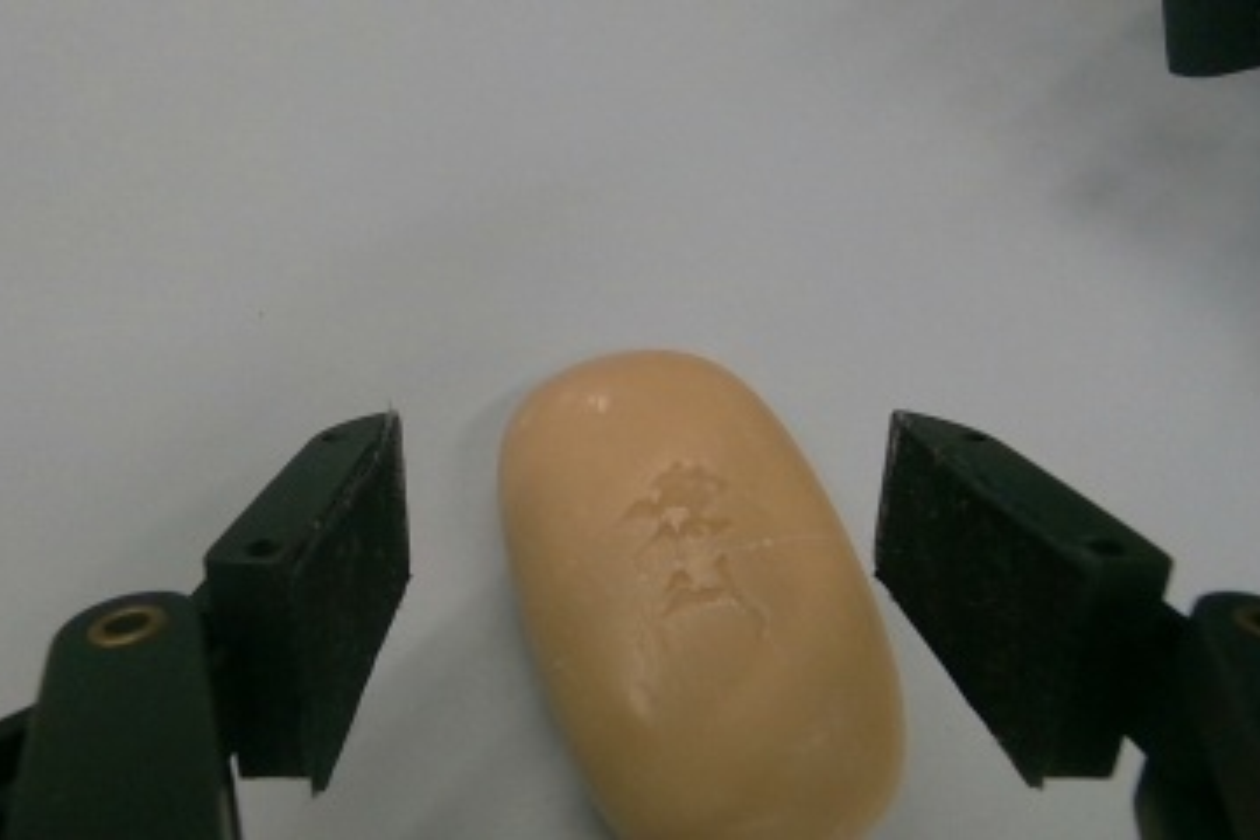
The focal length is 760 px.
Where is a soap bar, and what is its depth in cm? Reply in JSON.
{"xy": [705, 628], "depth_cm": 11.6}
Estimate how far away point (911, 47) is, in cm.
23.1
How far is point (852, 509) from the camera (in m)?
0.155
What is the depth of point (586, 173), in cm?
19.8
